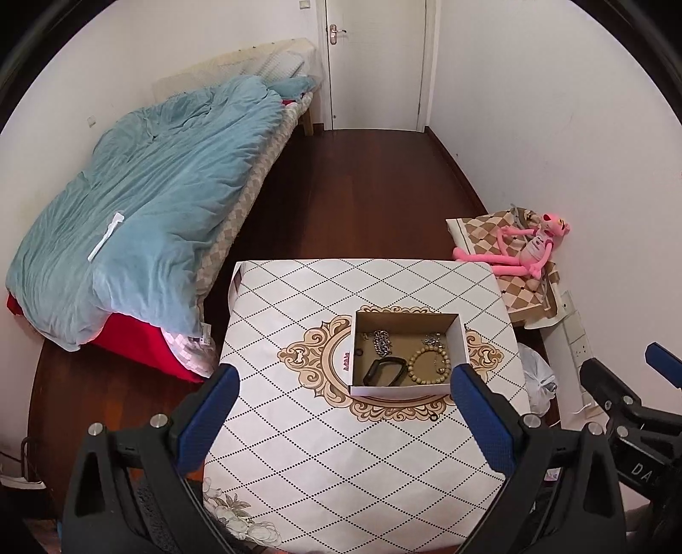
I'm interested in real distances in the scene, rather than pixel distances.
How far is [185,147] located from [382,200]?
1072mm

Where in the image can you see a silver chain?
(382, 341)

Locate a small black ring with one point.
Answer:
(359, 354)

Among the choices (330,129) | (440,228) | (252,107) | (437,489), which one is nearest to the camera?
(437,489)

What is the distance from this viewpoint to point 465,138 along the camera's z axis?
1368mm

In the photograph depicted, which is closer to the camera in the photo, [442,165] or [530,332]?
[530,332]

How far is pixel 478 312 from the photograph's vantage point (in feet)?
1.580

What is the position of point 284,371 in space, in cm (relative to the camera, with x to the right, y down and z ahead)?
(-10.1, 14.0, 42.6)

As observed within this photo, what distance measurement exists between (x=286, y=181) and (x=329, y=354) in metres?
1.445

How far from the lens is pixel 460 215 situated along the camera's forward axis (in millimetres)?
1357

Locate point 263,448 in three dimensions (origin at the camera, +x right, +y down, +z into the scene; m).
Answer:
(-0.128, 0.253, 0.347)

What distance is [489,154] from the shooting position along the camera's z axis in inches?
43.50

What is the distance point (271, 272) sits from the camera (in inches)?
21.77

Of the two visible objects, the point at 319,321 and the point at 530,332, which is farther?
the point at 530,332

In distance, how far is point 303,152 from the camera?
183.6 cm

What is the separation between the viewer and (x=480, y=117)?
3.598 feet

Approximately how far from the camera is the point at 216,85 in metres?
1.300

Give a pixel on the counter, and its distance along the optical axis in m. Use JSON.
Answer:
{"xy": [299, 448], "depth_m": 0.350}

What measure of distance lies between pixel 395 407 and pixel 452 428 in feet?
0.344

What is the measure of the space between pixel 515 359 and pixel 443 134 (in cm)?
196.5
